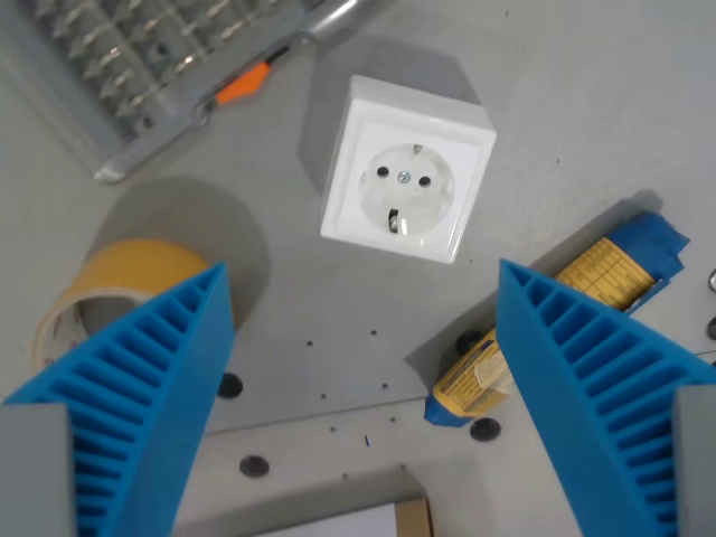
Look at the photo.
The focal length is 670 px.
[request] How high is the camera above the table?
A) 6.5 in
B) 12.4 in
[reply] B) 12.4 in
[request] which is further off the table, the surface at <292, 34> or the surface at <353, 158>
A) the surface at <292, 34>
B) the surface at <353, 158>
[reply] B) the surface at <353, 158>
